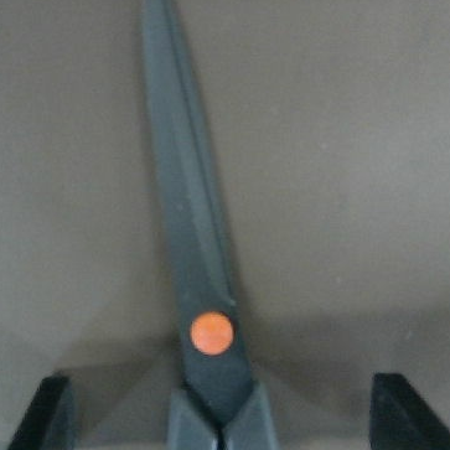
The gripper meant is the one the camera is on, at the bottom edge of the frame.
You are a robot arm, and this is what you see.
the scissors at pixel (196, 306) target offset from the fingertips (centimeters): 0.7 to the left, then 4.2 up, then 1.6 back
